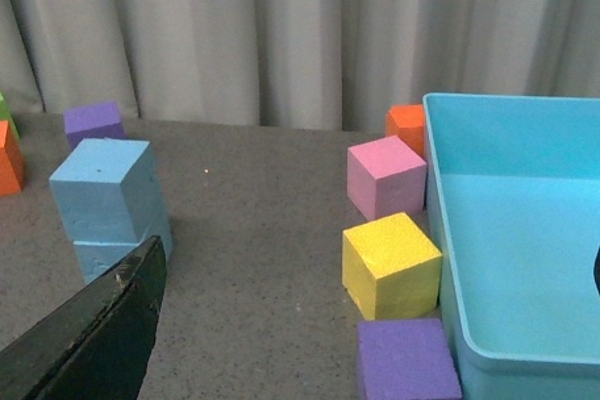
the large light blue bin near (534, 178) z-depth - 59.8cm.
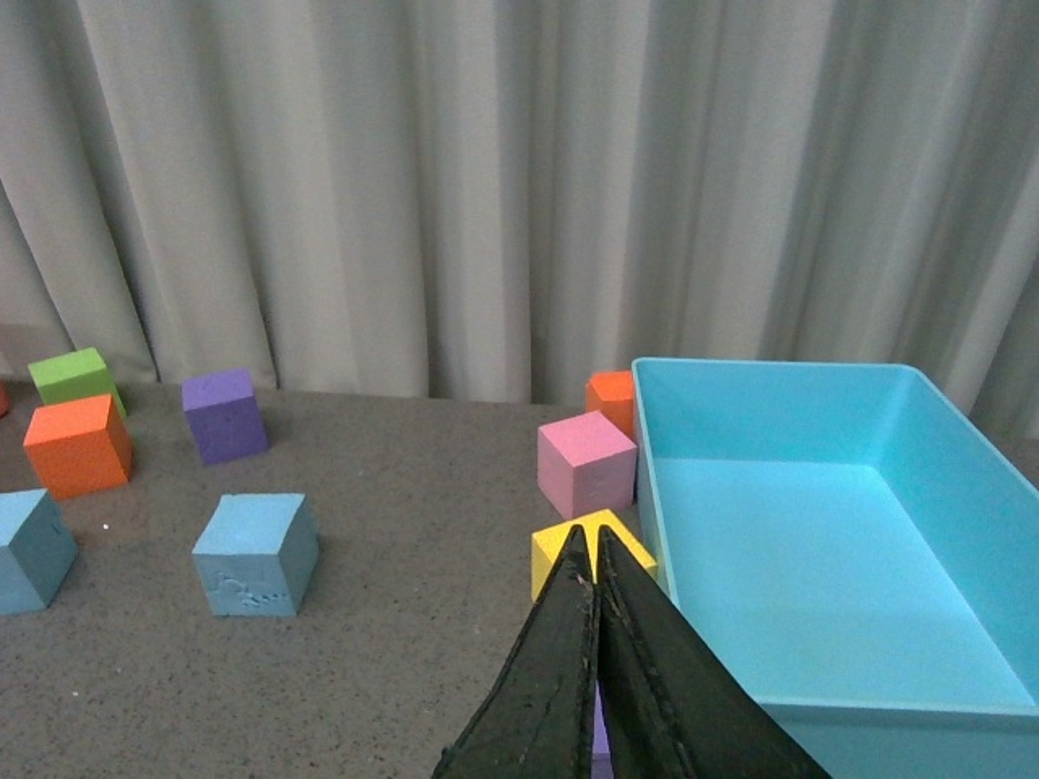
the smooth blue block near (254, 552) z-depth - 40.7cm.
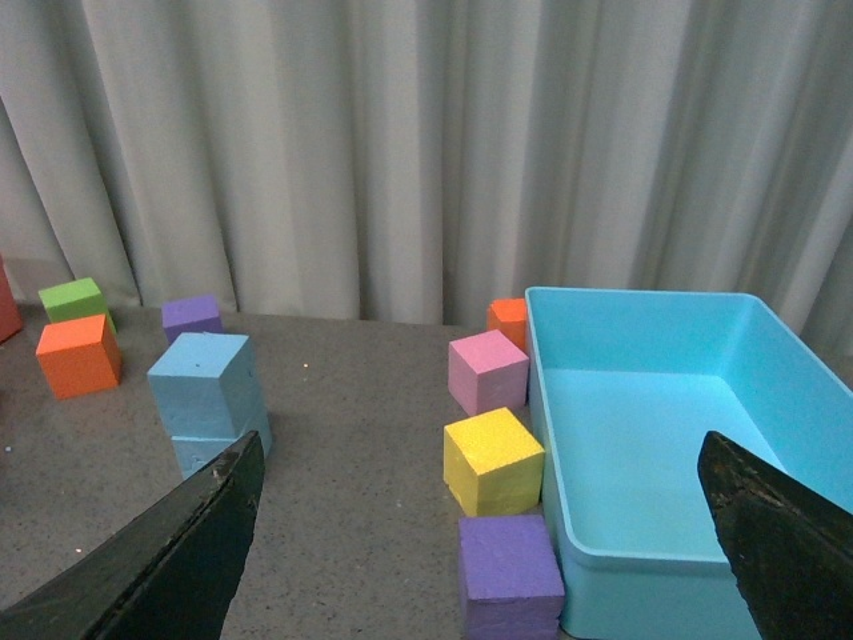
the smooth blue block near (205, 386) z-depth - 39.0cm.
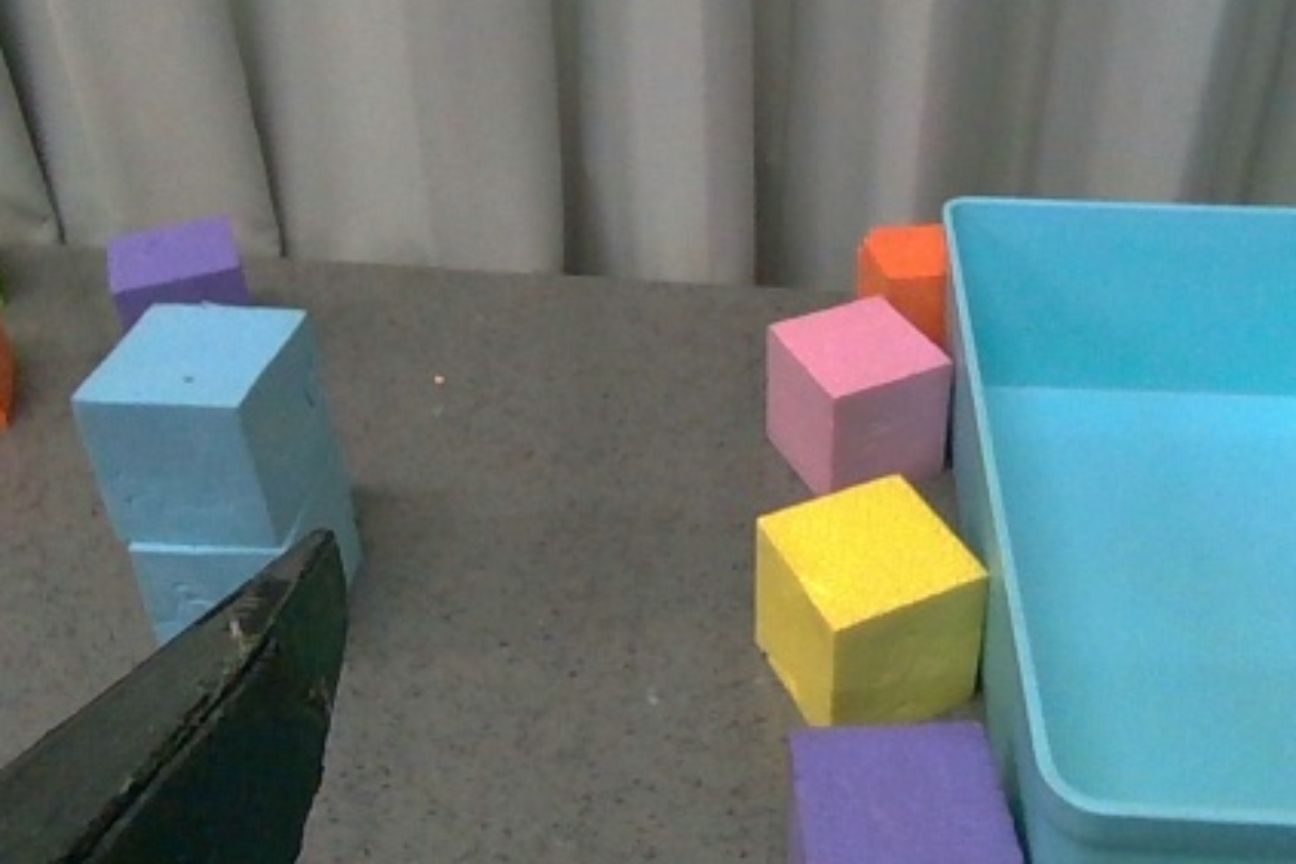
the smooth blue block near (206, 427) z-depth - 39.1cm.
